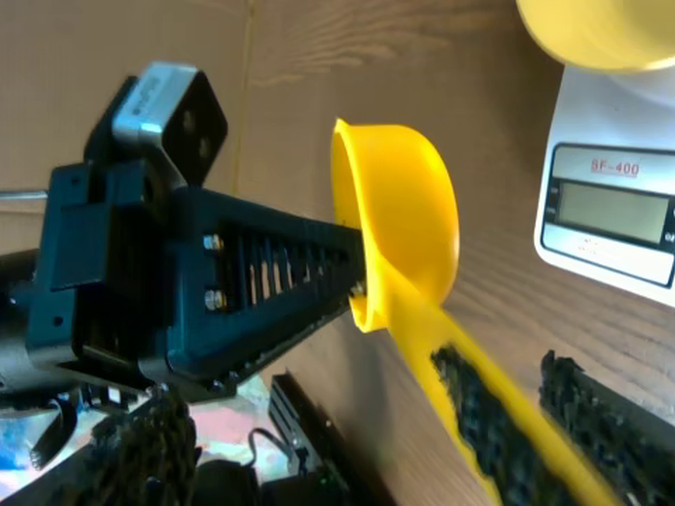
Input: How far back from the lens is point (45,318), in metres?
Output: 0.120
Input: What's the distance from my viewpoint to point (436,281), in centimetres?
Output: 12.8
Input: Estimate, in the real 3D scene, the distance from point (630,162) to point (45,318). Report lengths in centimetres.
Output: 22.3
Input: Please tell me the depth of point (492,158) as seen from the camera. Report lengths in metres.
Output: 0.292
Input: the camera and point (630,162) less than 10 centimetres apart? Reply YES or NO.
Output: NO
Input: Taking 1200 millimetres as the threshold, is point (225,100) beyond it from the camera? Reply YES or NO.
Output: NO
